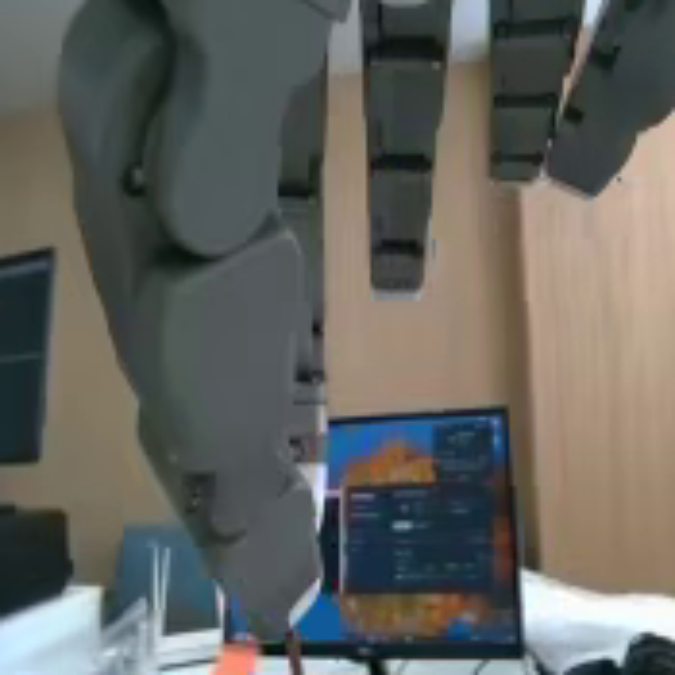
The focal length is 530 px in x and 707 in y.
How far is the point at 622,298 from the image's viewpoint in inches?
93.39

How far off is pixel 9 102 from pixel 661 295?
3.50m

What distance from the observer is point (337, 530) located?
0.97m

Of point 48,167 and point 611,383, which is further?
point 48,167

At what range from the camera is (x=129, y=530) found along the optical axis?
265.4 centimetres

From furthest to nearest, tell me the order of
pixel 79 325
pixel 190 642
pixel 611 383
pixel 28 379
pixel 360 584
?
1. pixel 79 325
2. pixel 611 383
3. pixel 190 642
4. pixel 28 379
5. pixel 360 584

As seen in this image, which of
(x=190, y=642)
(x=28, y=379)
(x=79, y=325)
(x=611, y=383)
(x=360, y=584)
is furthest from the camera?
(x=79, y=325)

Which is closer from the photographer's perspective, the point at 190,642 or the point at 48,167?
the point at 190,642

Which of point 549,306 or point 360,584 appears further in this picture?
point 549,306

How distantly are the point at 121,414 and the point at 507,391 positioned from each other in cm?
196.7

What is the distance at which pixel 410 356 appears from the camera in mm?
2610

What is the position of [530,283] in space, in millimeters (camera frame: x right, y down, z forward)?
(910, -192, 2439)

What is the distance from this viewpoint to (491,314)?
2.59m

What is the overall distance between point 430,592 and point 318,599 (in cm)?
20.4

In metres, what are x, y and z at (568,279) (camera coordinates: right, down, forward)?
(1.088, -0.205, 2.415)

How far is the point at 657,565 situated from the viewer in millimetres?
2217

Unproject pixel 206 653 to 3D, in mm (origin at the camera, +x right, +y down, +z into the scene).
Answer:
(-309, 565, 1252)

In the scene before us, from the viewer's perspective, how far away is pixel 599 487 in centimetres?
228.5

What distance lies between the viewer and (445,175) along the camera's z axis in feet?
8.88

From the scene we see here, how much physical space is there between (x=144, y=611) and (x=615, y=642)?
35.36 inches

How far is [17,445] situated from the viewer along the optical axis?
1.06 meters

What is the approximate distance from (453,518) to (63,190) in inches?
114.52

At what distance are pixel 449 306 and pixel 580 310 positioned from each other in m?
0.62
